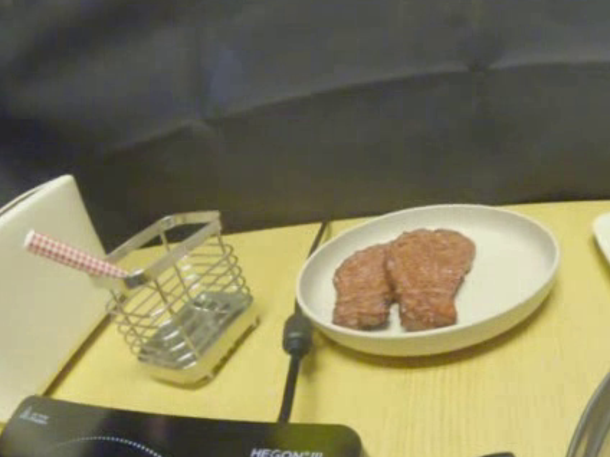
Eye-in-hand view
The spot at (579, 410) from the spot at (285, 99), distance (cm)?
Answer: It comes to 46.8 cm.
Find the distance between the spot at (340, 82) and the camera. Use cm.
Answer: Estimated at 50.1 cm.
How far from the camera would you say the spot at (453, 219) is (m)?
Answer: The spot at (453, 219) sits about 0.440 m away.
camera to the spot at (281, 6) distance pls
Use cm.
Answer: Depth: 48.8 cm.
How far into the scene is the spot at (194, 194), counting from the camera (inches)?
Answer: It's roughly 24.3 in from the lens.
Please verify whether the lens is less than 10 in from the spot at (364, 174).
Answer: no
